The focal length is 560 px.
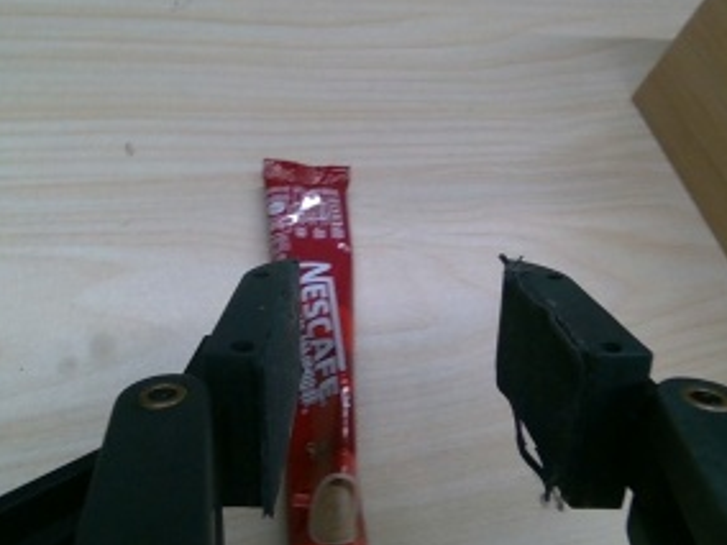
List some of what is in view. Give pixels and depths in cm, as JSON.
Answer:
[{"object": "red sachet", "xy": [318, 356], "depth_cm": 13.8}, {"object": "table", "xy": [47, 203], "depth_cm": 16.1}]

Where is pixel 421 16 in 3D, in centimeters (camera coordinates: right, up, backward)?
(2.5, 11.0, -23.9)

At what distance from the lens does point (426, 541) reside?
0.13 m

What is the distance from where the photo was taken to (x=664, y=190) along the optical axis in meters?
0.21

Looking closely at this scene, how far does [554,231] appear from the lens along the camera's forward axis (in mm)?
186

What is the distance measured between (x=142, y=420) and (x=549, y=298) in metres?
0.06

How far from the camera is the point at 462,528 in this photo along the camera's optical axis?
0.433ft

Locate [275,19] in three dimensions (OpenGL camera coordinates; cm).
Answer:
(-3.5, 10.1, -22.3)

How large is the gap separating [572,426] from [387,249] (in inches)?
4.05

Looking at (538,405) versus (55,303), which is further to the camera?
(55,303)

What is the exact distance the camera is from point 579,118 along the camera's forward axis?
0.22 metres

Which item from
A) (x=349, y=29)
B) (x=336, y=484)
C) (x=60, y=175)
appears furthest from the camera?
(x=349, y=29)

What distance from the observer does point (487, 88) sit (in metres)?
0.22

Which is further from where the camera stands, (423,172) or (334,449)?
(423,172)

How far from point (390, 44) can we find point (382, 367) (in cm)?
13.9

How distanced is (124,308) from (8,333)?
28 millimetres

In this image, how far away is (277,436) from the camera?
0.265 feet

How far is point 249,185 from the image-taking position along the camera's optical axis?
17.6cm
